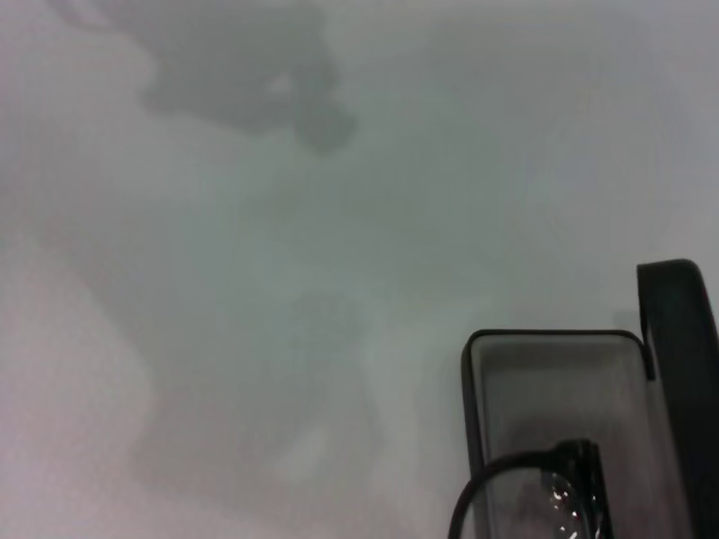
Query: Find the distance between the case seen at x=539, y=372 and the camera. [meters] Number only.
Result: 0.248
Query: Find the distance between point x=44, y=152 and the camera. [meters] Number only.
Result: 0.288
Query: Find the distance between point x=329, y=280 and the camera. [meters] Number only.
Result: 0.276
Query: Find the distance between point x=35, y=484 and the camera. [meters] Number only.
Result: 0.233
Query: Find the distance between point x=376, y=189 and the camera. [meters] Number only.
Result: 0.296
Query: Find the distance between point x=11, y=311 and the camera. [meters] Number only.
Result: 0.258
